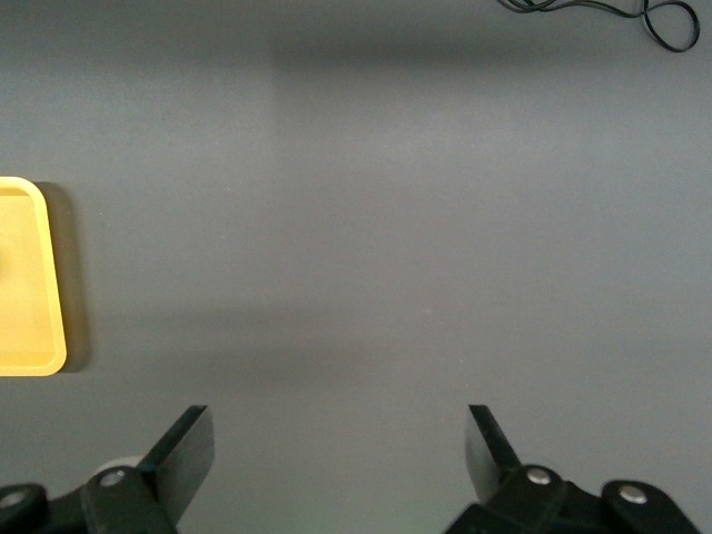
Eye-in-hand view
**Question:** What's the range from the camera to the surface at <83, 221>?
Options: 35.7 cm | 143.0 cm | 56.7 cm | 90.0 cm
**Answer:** 56.7 cm

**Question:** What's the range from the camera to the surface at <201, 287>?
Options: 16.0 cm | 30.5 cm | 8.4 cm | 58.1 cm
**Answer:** 58.1 cm

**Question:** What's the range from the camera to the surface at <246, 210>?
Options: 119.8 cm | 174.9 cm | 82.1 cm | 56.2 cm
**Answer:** 56.2 cm

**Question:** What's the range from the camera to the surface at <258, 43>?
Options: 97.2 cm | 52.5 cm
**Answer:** 52.5 cm

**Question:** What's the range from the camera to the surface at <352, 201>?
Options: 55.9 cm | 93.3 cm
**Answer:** 55.9 cm

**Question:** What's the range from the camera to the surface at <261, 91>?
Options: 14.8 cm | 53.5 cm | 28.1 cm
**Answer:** 53.5 cm

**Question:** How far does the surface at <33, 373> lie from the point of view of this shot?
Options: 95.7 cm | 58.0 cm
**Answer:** 58.0 cm

